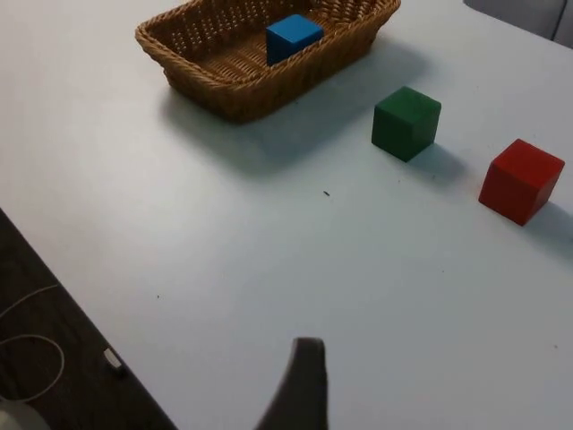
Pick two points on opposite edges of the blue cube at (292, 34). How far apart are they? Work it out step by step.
Real size ≈ 6.3 cm
Endpoints: (267, 47), (315, 23)
Apparent size = √((315 − 267)² + (47 − 23)²) = 54 px
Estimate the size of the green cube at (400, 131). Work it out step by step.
Real size ≈ 6.7 cm
Endpoints: (390, 152), (420, 93)
Apparent size = √((420 − 390)² + (152 − 93)²) = 66 px
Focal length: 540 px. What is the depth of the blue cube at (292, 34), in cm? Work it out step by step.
Distance = focal length × real size / apparent size = 540 × 6.3 / 54 = 63.0 cm
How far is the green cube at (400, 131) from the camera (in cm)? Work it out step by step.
Distance = focal length × real size / apparent size = 540 × 6.7 / 66 = 54.8 cm
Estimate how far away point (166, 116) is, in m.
0.646
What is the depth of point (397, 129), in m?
0.561
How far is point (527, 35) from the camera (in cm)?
74.6
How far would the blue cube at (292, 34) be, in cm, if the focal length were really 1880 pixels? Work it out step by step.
Distance = focal length × real size / apparent size = 1880 × 6.3 / 54 = 219.3 cm
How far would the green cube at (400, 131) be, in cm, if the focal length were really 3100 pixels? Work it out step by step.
Distance = focal length × real size / apparent size = 3100 × 6.7 / 66 = 314.7 cm
